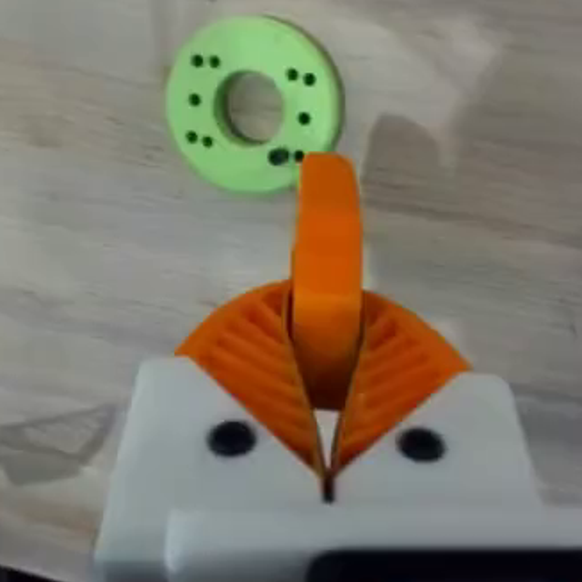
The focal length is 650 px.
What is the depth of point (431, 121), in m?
0.33
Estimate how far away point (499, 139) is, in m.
0.33
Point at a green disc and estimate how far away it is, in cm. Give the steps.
Pixel: (250, 43)
Edge pixels: (253, 16), (253, 191)
Span in the image = 191 - 16 = 175 px
Real span ~ 8.5 cm
Depth = focal length * real span / span in the image = 650 * 8.5 / 175 = 31.6 cm
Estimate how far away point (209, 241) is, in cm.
37.4
